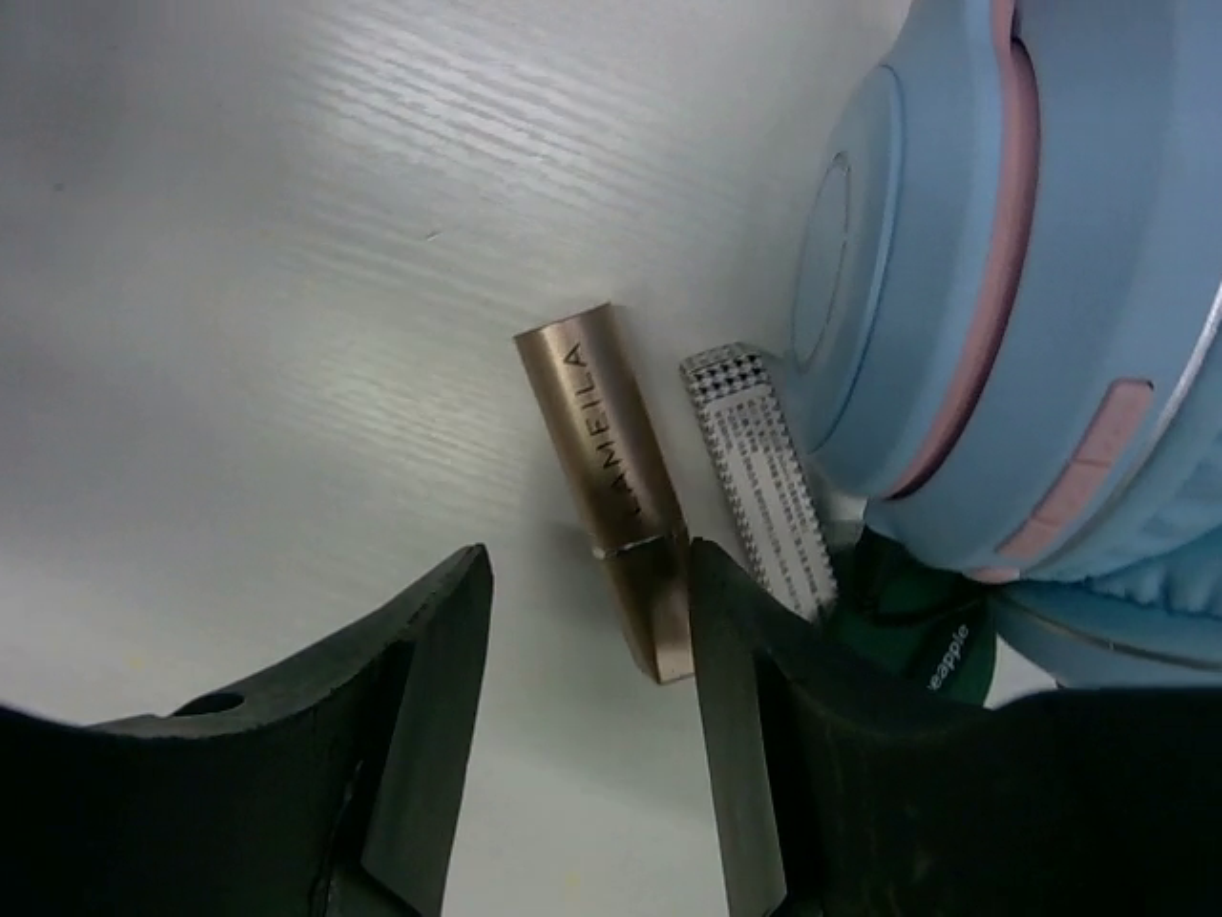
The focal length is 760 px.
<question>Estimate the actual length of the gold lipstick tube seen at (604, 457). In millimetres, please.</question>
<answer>84</answer>
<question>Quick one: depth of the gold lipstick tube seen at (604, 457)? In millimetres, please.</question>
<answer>154</answer>
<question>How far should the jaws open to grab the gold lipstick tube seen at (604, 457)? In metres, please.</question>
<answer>0.020</answer>
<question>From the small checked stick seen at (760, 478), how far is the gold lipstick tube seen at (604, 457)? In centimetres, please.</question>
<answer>3.5</answer>
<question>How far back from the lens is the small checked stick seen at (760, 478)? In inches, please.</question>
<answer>6.4</answer>
